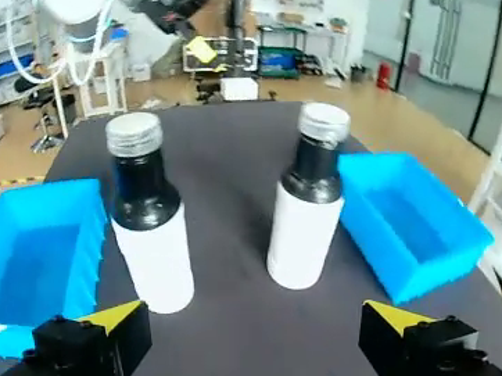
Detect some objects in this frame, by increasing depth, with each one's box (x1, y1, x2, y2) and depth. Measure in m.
1. black and white bottle: [105, 112, 194, 314]; 0.207 m
2. black and white bottle: [266, 103, 349, 290]; 0.252 m
3. blue plastic bin: [338, 154, 494, 305]; 0.409 m
4. black stool: [22, 87, 64, 153]; 1.790 m
5. white storage bin: [129, 64, 151, 82]; 3.460 m
6. red fire extinguisher: [376, 62, 392, 90]; 3.994 m

